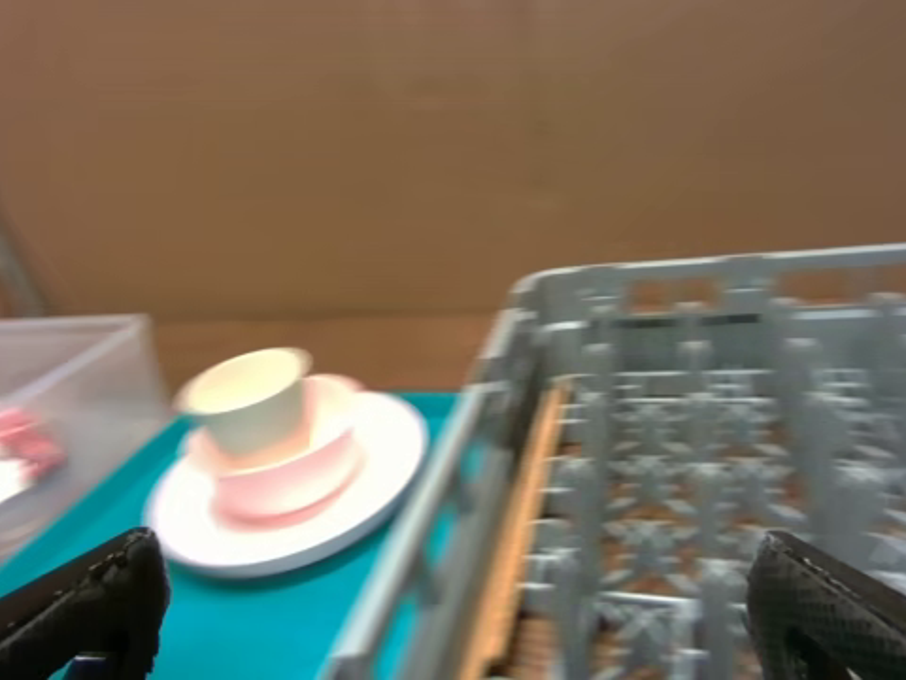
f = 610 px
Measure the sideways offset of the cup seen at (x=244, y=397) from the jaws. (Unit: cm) 13.2 cm left, more or less.
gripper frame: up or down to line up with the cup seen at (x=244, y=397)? Shift down.
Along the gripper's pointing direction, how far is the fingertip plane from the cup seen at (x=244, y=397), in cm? 25.5 cm in the pointing direction.
